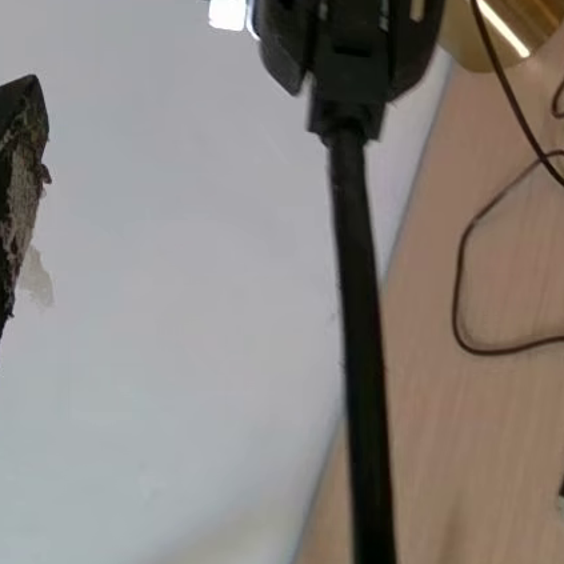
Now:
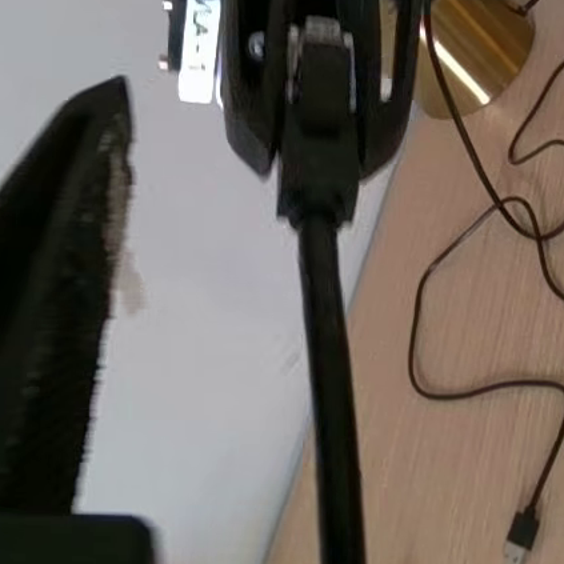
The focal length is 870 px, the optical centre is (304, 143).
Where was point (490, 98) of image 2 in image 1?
[529, 51]
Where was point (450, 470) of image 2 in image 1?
[497, 425]
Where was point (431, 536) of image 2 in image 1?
[479, 491]
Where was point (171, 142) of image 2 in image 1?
[209, 97]
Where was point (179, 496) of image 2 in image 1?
[224, 452]
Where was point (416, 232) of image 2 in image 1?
[456, 188]
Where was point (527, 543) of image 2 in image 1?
out of view
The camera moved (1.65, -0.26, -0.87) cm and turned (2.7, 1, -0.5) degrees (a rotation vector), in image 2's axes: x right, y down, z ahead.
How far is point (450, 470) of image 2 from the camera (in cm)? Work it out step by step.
Match in image 1: (497, 425)
Lens distortion: small
With the camera's turn undone = (497, 425) rotated by (-2.7, -1, 0.5) degrees = (482, 472)
Shift in x = 482 - 450 = 32 px
Pixels from centre = 482 - 304 = 178 px
Depth = (focal length * move right - pixels from centre * move ahead) / shift = (870 * 1.65 - 178 * (-0.87)) / 32 = (1435.5 - (-154.86)) / 32 = 1590.36 / 32 = 49.7 cm
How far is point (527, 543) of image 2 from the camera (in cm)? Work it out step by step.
Match in image 1: out of view, so can't triangulate
Depth by eye ~ 42.8 cm
